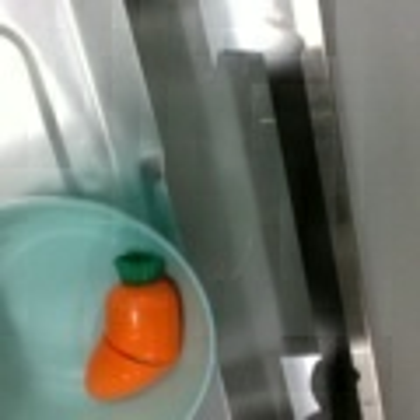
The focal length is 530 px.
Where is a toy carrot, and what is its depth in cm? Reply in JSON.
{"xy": [141, 341], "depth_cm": 23.8}
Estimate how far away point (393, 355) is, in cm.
32.0
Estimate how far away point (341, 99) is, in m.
0.297
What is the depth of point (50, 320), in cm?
26.4
